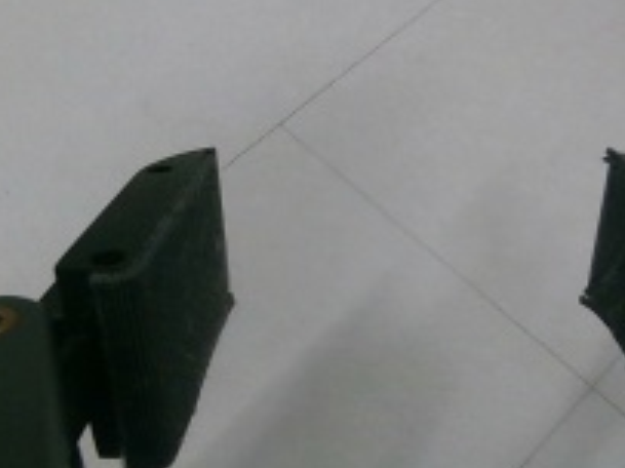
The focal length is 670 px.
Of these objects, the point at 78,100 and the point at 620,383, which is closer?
the point at 620,383

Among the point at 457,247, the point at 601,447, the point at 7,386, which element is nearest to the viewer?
the point at 7,386

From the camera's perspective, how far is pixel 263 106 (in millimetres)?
168

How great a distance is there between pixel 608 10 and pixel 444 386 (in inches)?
4.30

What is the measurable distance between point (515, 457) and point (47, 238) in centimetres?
11.2

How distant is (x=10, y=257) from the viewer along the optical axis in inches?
6.16

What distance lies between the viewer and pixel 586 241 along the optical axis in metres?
0.14

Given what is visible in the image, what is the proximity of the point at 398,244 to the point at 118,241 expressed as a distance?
0.242 feet

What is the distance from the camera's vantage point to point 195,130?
0.550 feet

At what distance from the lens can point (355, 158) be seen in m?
0.16

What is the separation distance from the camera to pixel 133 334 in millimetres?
81

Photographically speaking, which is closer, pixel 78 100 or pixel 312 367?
pixel 312 367

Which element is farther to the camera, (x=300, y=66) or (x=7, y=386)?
(x=300, y=66)

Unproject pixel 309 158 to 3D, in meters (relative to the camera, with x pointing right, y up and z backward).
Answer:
(0.000, 0.018, -0.159)

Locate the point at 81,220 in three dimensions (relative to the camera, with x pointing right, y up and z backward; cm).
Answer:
(-5.3, 0.3, -15.9)

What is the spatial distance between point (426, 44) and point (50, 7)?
10.5 cm

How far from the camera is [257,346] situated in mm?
138

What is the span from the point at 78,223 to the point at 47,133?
0.03m

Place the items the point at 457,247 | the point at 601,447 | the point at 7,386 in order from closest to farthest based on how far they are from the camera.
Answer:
1. the point at 7,386
2. the point at 601,447
3. the point at 457,247

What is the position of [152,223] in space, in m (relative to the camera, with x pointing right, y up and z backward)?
(-0.020, 0.001, -0.088)

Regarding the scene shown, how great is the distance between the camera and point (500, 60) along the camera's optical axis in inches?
6.54

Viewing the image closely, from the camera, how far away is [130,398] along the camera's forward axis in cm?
8.4
